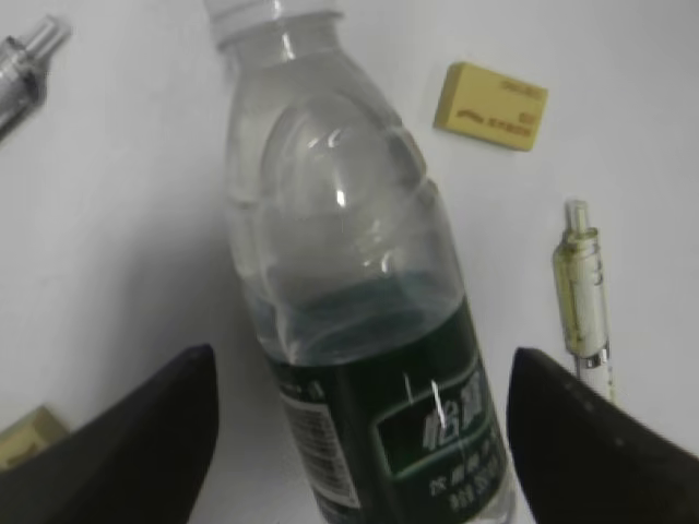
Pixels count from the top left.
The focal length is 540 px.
From the camera's view, which way should the gripper move to get away from the eraser: left or right?
left
If the gripper was sweeping rightward in the camera view to line up with the eraser and stopped now, which describes its error, stopped short or overshot?
stopped short
